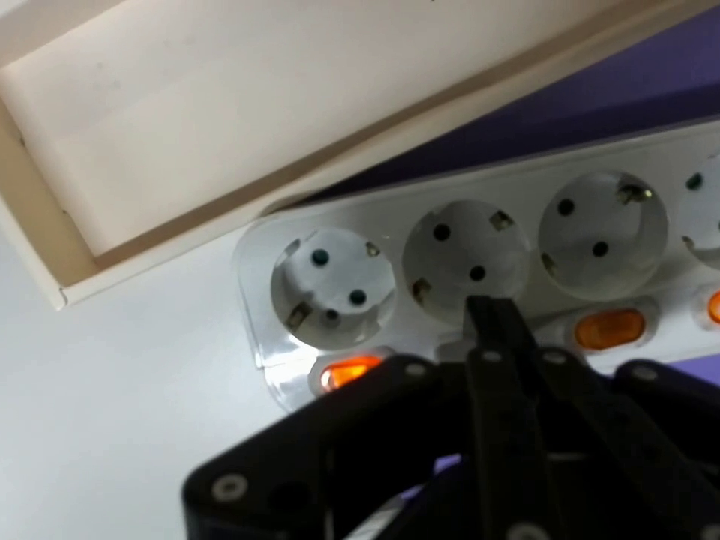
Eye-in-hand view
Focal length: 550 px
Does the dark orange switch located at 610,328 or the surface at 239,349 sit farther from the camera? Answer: the surface at 239,349
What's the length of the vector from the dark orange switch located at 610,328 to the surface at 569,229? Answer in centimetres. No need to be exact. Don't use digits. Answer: four centimetres
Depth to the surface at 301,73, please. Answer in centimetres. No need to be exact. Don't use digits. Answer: nineteen centimetres
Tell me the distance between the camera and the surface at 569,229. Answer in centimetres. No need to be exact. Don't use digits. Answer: eighteen centimetres
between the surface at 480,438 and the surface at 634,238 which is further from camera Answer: the surface at 634,238
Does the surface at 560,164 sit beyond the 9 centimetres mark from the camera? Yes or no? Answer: yes
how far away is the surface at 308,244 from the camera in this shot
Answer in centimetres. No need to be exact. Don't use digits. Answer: nineteen centimetres
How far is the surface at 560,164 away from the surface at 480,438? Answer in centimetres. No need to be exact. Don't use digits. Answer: ten centimetres
